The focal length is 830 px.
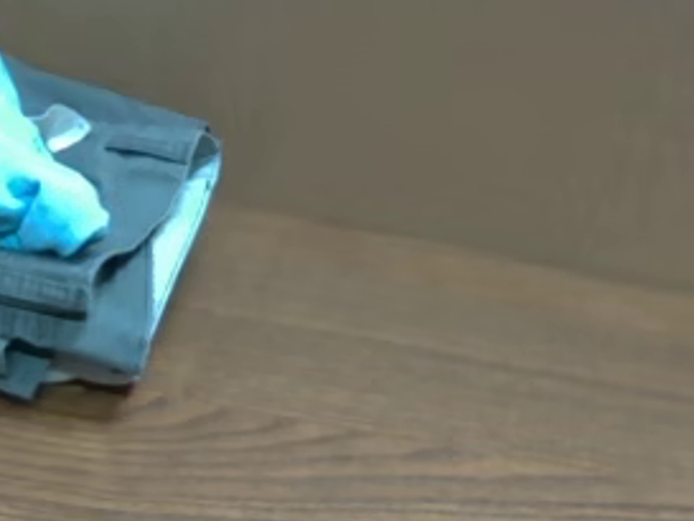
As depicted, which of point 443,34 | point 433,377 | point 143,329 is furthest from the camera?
point 443,34

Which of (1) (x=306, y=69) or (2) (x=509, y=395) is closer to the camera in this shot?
(2) (x=509, y=395)

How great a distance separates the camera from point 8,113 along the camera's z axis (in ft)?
1.275

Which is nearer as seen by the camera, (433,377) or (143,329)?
(143,329)

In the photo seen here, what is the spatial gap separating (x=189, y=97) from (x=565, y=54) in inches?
10.09

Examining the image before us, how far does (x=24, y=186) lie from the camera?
0.326 metres

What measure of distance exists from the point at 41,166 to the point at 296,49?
0.261m

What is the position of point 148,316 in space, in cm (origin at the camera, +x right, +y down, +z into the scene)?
(-8.8, 2.5, 36.2)

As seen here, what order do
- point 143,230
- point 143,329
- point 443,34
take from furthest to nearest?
point 443,34, point 143,230, point 143,329

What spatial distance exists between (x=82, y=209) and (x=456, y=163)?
1.093 feet

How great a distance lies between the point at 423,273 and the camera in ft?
1.899

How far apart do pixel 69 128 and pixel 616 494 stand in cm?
34.4

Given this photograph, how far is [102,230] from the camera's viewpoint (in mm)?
345

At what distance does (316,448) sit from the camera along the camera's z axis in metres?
0.382

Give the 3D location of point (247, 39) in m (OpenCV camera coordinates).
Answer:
(-0.067, -0.147, 0.559)

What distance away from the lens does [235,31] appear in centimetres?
55.6

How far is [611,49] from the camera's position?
568 mm

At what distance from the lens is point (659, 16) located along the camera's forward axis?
1.829 ft

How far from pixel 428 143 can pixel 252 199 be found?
0.439ft

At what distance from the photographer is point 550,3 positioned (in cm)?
55.2

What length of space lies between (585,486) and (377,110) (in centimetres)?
29.6

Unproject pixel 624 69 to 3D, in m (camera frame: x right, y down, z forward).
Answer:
(0.185, -0.127, 0.575)

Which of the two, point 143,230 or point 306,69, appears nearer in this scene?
point 143,230
